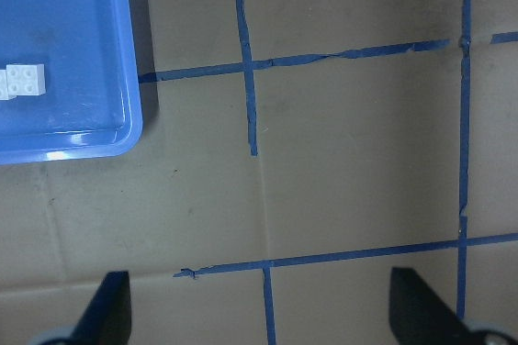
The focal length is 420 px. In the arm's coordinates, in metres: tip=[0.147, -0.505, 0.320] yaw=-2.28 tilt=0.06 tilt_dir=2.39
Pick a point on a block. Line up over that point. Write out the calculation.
Block: at (25, 78)
Where the gripper would land: (238, 132)
Offset right in the image ~ -0.222 m
Offset up in the image ~ 0.067 m
Image right, in the arm's axes = (cos(yaw), sin(yaw)) = (cos(-2.28), sin(-2.28)) = (-0.651, -0.759)
Image up, in the arm's axes = (-sin(yaw), cos(yaw)) = (0.759, -0.651)
Move = offset right * image right + offset up * image up = -0.222 * (-0.651, -0.759) + 0.067 * (0.759, -0.651) = (0.195, 0.125) m
Goal = tip + move = (0.147, -0.505) + (0.195, 0.125) = (0.342, -0.380) m
Distance to move = sqrt(0.195**2 + 0.125**2) = 0.232 m
Lined up before the move (within 0.02 m)? 0.232 >= 0.02, so no
